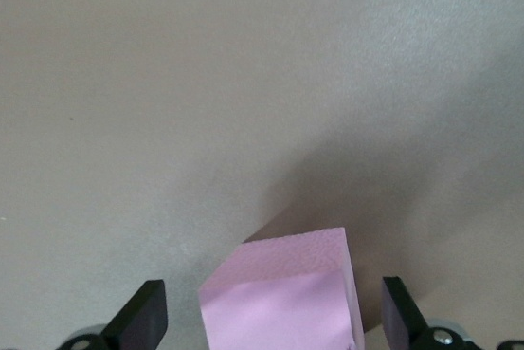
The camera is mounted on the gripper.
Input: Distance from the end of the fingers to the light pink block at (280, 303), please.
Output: That's about 1.0 inches.
